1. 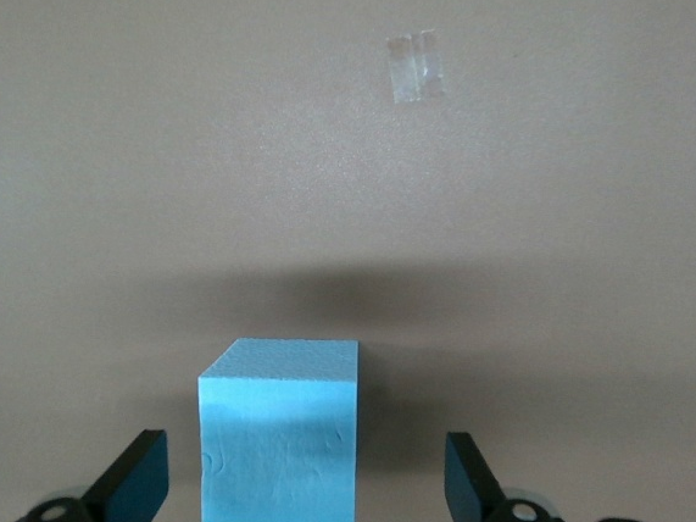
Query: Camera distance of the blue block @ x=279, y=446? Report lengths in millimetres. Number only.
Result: 176
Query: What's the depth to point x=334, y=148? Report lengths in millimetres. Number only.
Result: 219
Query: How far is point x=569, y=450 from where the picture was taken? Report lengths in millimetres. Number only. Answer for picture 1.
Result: 231
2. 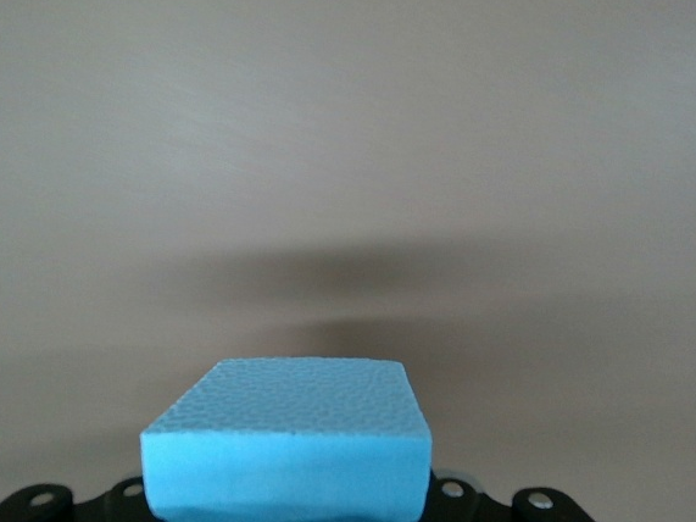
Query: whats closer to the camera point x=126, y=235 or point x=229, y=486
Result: point x=229, y=486
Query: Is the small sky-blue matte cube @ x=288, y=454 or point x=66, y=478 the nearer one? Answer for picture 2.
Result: small sky-blue matte cube @ x=288, y=454
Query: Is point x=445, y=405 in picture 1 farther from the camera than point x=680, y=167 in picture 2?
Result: nope
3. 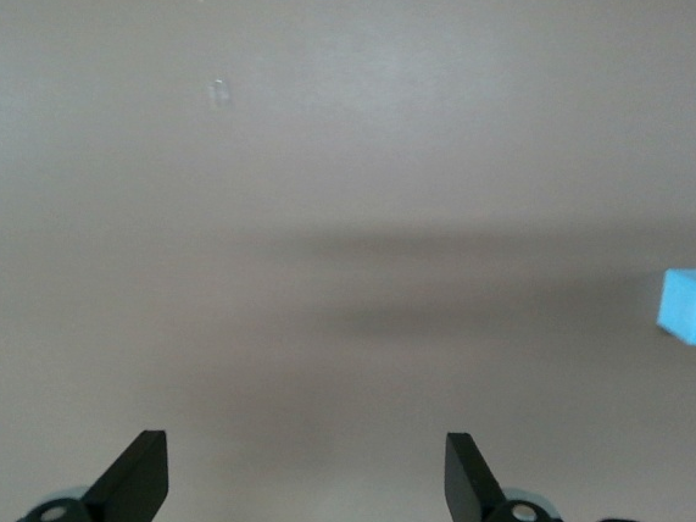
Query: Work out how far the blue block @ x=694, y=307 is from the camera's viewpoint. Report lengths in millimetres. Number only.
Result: 469
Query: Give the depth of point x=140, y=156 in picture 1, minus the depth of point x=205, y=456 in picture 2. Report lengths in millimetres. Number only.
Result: 127
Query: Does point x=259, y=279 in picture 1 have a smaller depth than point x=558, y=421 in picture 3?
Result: yep
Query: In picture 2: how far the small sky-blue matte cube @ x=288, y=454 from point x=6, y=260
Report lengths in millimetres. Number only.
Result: 234
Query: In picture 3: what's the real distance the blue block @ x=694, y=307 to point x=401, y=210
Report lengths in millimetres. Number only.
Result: 304
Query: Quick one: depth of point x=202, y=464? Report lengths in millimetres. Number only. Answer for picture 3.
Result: 613
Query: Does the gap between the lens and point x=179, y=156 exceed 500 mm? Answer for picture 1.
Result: nope
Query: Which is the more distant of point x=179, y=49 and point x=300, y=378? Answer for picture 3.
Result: point x=300, y=378
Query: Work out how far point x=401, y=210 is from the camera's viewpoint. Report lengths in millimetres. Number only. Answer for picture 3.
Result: 513
